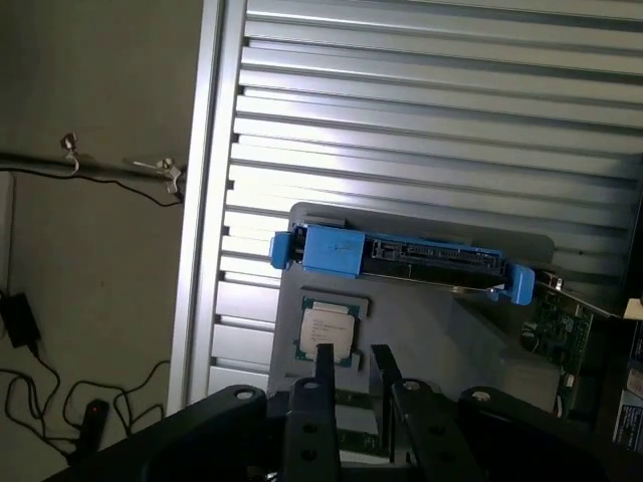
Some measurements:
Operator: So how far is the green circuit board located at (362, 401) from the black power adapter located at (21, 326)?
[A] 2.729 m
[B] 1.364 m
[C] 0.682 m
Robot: [B]
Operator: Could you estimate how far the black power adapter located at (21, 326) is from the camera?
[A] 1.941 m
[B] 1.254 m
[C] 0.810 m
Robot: [B]
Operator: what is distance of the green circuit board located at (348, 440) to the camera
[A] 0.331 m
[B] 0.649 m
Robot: [A]
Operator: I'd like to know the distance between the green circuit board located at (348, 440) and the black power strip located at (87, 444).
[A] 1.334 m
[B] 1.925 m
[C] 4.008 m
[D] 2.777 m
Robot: [A]
